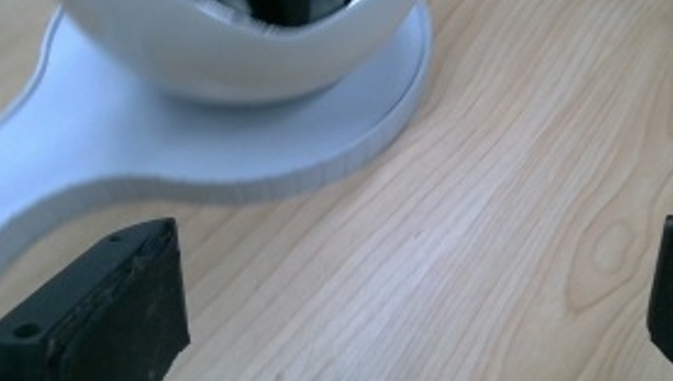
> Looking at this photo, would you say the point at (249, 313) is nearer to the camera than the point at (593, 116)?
yes
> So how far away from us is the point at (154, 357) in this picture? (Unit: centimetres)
Depth: 8.2 cm.
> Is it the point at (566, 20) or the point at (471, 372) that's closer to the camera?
Closer: the point at (471, 372)
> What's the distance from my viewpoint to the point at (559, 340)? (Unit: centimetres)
I'd say 17.0 cm.
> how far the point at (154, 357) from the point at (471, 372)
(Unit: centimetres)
Best guess: 11.4 cm.
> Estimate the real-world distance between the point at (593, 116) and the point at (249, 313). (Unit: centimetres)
About 16.5 cm apart.
